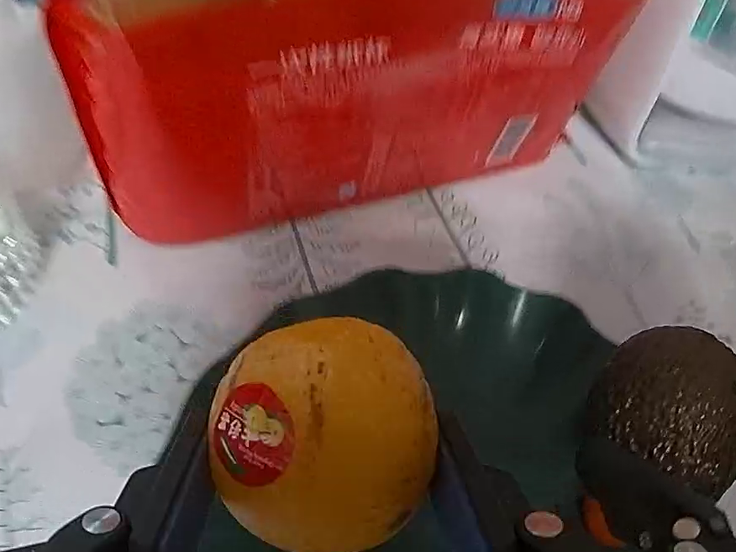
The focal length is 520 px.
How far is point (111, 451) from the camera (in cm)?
20.7
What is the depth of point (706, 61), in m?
0.222
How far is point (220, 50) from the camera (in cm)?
15.7
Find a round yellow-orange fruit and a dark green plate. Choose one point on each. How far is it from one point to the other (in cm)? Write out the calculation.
Round yellow-orange fruit: at (324, 428), depth ~ 9.0 cm
Dark green plate: at (511, 360), depth ~ 22.7 cm
Offset in the image plane ~ 9.0 cm
Depth offset = 22.7 - 9.0 = 13.7 cm
Distance = sqrt(offset in the image plane**2 + depth offset**2) = sqrt(9.0**2 + 13.7**2) = 16.4 cm
